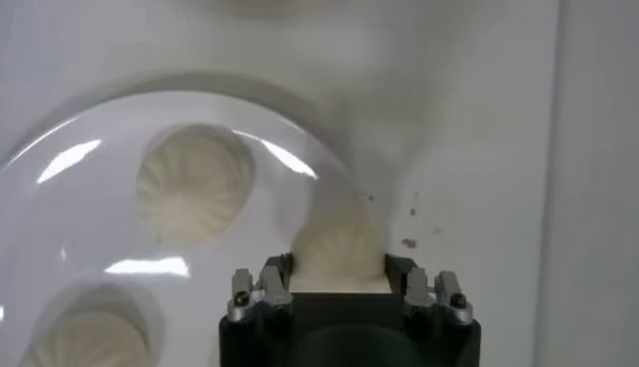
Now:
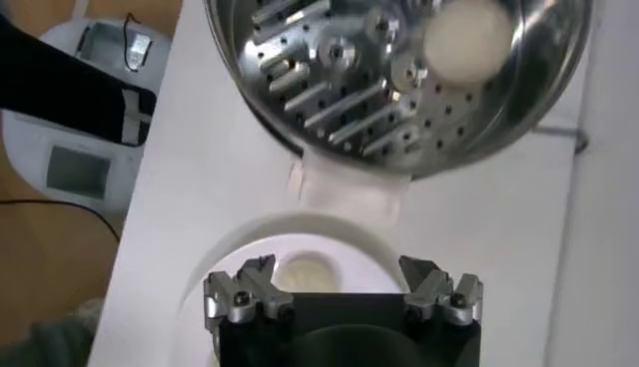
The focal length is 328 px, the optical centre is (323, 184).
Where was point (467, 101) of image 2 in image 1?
out of view
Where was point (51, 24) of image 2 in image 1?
out of view
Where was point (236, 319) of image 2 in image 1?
on the gripper
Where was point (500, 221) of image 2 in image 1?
[463, 87]
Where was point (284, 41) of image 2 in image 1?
out of view
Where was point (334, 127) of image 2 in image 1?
out of view
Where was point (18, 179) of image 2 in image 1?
out of view
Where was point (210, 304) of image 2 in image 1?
moved
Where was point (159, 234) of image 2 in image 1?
out of view
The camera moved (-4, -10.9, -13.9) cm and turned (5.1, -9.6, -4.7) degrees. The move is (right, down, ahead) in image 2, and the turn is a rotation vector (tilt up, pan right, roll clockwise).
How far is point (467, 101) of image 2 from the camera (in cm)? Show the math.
Same point in image 1: out of view, so can't triangulate
Estimated depth ≈ 31.3 cm
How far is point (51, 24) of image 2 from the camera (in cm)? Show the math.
Same point in image 1: out of view, so can't triangulate
Estimated depth ≈ 118.4 cm
